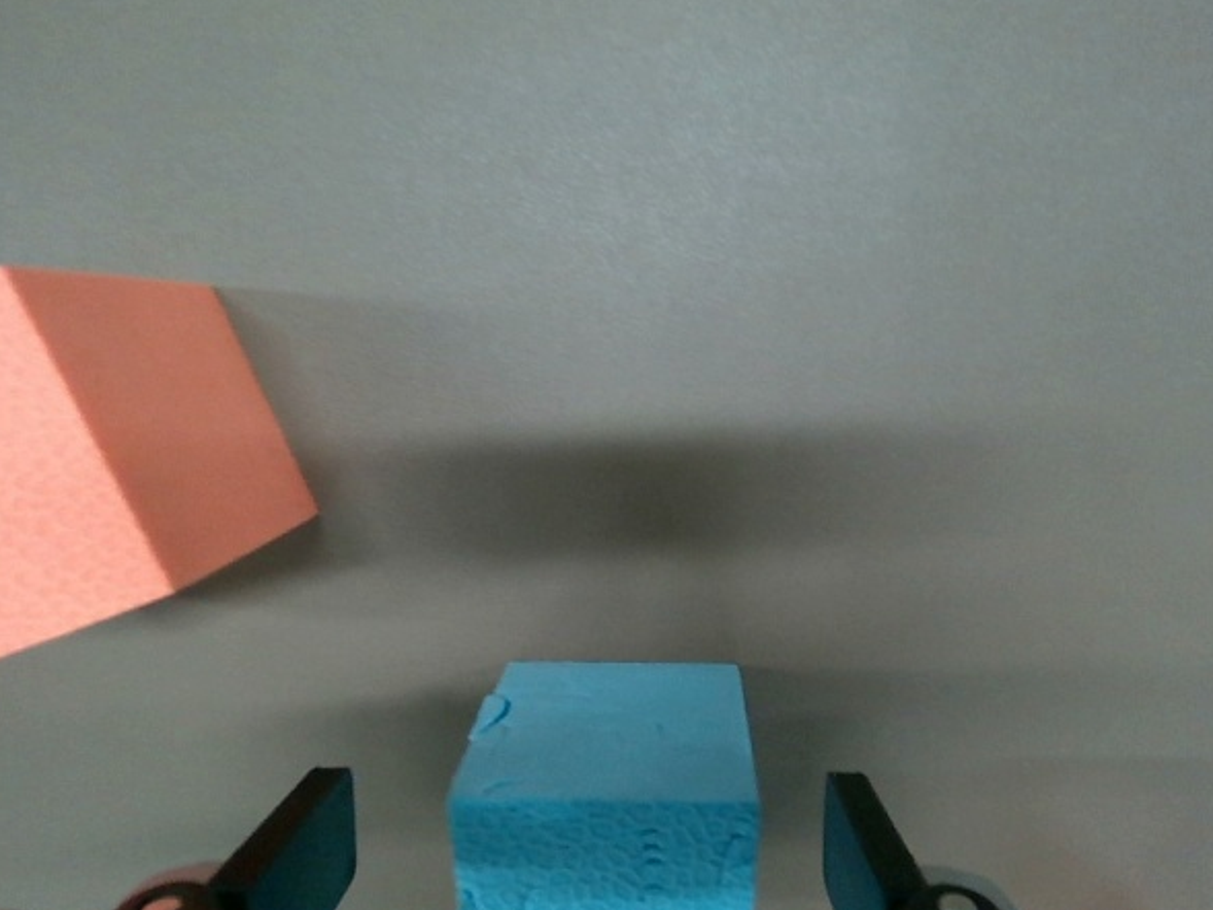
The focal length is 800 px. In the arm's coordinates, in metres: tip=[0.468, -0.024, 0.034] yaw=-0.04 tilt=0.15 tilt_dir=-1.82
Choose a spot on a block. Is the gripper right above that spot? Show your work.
Block: at (602, 799)
Going straight down, the gripper lands at: (592, 790)
Error right in the image ≈ 0.004 m
Error up in the image ≈ 0.008 m
Image right, in the arm's axes = (cos(yaw), sin(yaw)) = (cos(-0.04), sin(-0.04)) = (0.999, -0.040)
Image up, in the arm's axes = (-sin(yaw), cos(yaw)) = (0.040, 0.999)
Move = error right × image right + error up × image up = 0.004 × (0.999, -0.040) + 0.008 × (0.040, 0.999) = (0.004, 0.008) m
Goal = tip + move = (0.468, -0.024) + (0.004, 0.008) = (0.472, -0.016) m
Distance to move = √(0.004² + 0.008²) = 0.009 m
Lined up (within 0.02 m)? 0.009 < 0.02, so yes
